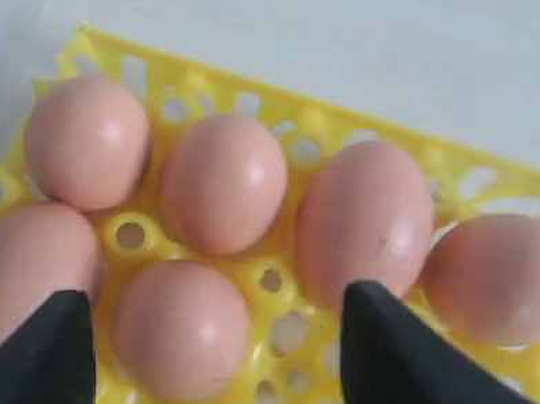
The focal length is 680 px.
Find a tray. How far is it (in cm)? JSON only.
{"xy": [93, 51], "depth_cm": 26.4}
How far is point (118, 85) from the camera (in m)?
0.22
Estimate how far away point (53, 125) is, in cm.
20.6
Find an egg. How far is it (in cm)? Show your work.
Pixel: (179, 328)
Edge pixels: (182, 260), (182, 401)
Span in pixels = 401 - 260 = 141 px
Actual span ≈ 4.0 cm
Distance = focal length · actual span / span in pixels = 680 · 4.0 / 141 = 19.3 cm
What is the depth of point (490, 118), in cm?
30.2
